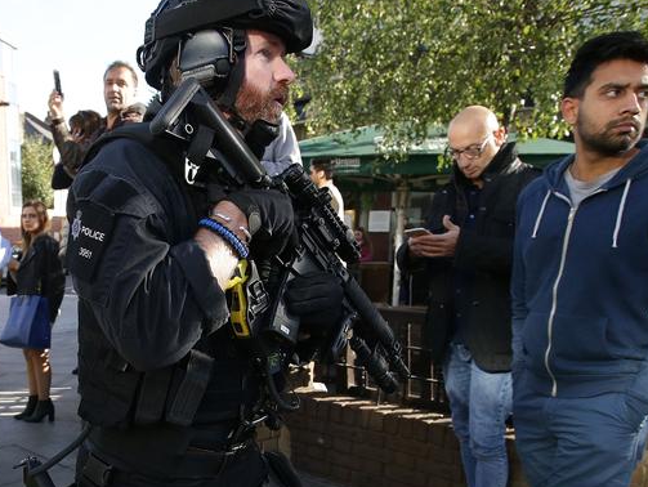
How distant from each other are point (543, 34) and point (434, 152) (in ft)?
6.50

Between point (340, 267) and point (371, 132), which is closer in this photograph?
point (340, 267)

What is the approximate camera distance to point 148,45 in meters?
1.60

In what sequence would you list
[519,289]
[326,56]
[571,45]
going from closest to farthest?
[519,289], [571,45], [326,56]

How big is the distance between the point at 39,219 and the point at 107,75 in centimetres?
172

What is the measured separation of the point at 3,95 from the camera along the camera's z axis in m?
28.0

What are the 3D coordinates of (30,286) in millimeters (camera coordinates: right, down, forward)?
(-2390, 352, 4377)

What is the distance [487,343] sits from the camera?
260cm

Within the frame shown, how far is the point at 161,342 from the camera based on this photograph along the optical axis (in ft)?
3.74

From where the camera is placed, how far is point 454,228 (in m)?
2.72

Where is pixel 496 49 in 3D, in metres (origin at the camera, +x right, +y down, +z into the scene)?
(1.76, -1.98, 5.64)

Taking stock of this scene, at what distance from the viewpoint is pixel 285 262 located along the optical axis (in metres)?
1.55

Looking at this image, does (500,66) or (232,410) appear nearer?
(232,410)

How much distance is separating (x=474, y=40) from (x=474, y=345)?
13.6 ft

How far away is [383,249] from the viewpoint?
14.6 metres

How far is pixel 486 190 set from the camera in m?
2.67

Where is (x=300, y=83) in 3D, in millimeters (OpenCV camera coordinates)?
(-353, -2423, 8301)

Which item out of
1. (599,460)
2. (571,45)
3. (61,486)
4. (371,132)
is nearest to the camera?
(599,460)

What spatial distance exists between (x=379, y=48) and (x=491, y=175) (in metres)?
4.15

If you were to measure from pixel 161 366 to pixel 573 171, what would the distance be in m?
1.71

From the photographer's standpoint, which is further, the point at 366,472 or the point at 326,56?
the point at 326,56

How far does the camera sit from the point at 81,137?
389 centimetres

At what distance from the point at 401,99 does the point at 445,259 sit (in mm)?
4145
